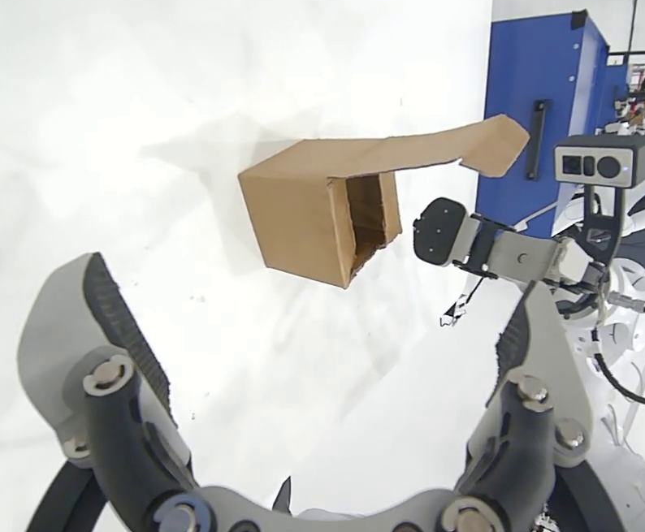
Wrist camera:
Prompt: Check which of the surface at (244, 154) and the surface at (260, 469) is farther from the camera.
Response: The surface at (260, 469) sits farther back.

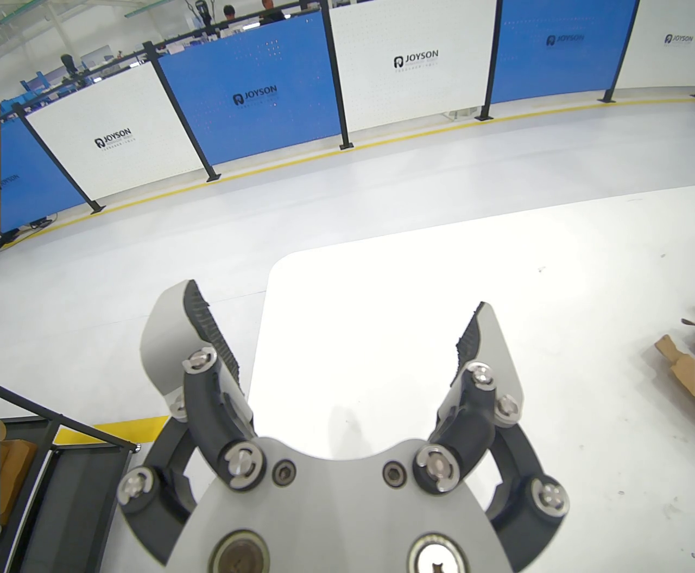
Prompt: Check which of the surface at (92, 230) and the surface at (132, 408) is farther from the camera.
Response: The surface at (92, 230) sits farther back.

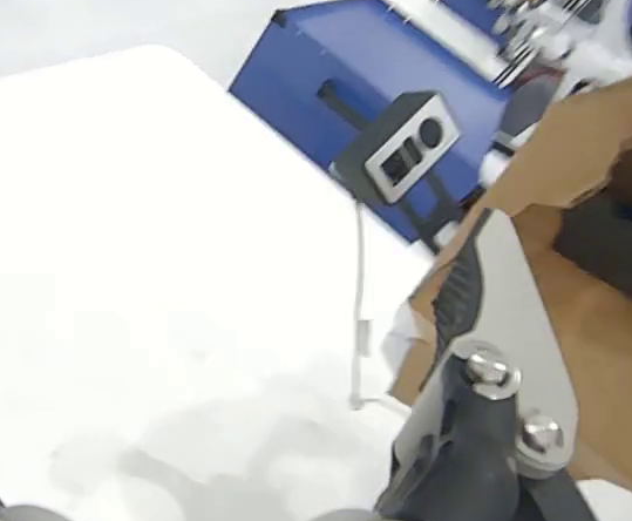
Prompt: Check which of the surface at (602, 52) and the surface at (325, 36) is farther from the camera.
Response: The surface at (602, 52) sits farther back.

